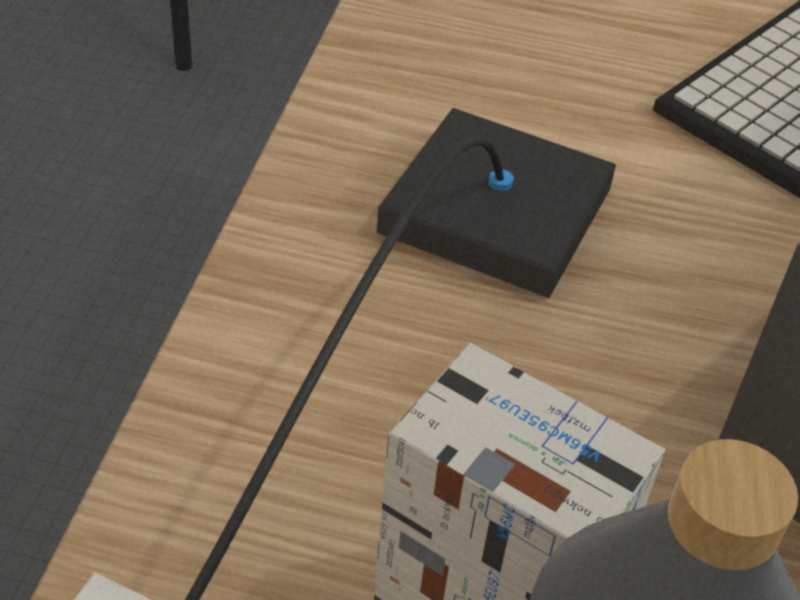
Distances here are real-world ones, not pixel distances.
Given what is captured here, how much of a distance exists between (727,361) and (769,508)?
1.514 ft

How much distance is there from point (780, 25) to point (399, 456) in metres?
0.616

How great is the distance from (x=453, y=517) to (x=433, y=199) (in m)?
0.322

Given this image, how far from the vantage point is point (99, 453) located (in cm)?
155.5

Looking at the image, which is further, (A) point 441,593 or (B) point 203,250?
(B) point 203,250

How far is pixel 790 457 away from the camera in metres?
0.672

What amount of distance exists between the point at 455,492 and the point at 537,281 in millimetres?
291

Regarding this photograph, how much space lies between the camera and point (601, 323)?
0.785 m

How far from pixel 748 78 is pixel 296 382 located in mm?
433

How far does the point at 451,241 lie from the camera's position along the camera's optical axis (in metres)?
0.800

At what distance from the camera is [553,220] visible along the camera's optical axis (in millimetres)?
807

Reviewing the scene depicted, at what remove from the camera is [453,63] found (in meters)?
0.959

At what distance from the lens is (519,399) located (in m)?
0.539

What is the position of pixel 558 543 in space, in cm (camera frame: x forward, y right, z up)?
(49.9, 6.2, -9.6)

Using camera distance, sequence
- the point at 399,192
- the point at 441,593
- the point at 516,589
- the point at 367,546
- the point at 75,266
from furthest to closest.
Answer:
the point at 75,266 → the point at 399,192 → the point at 367,546 → the point at 441,593 → the point at 516,589

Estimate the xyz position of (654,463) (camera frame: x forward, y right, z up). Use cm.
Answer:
(52.1, 10.5, -6.7)

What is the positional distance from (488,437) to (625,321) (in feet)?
0.940

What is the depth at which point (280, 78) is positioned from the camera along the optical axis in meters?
2.085

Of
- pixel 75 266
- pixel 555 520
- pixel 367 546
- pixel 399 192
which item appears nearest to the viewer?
pixel 555 520

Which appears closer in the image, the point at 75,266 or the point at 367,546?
the point at 367,546

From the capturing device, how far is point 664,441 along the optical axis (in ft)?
2.380

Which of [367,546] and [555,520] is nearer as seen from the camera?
[555,520]

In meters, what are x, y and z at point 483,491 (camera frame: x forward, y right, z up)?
(0.508, 0.033, -0.077)
